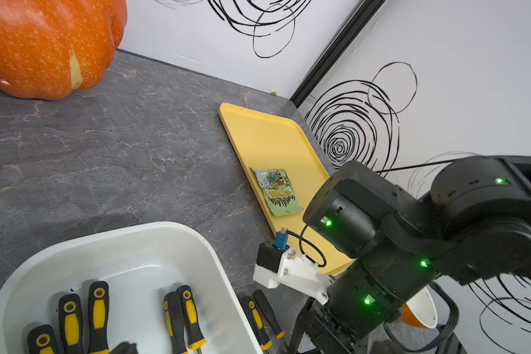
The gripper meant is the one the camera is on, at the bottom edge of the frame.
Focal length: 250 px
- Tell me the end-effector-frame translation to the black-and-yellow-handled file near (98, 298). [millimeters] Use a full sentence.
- It's 137 mm to the left, 76 mm down and 102 mm forward.
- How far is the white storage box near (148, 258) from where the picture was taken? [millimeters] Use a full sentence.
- The estimated depth of the white storage box near (148, 258) from the camera is 268 mm.
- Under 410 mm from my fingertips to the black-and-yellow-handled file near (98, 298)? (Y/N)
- Y
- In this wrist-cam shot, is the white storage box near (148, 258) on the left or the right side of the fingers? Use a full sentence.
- The white storage box near (148, 258) is positioned to the gripper's left.
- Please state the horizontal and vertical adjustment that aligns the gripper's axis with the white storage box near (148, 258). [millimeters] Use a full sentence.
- The gripper should go 113 mm to the left and 76 mm down.
